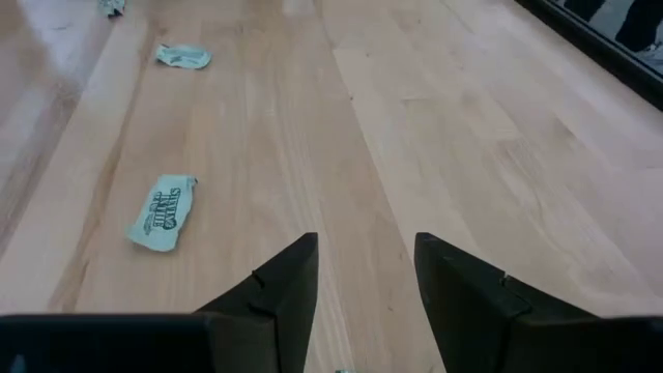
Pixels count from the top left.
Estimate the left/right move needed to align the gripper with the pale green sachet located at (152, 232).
left by 121 millimetres
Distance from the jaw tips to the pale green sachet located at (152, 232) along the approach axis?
approx. 85 millimetres
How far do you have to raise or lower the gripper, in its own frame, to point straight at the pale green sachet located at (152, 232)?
down by 40 millimetres
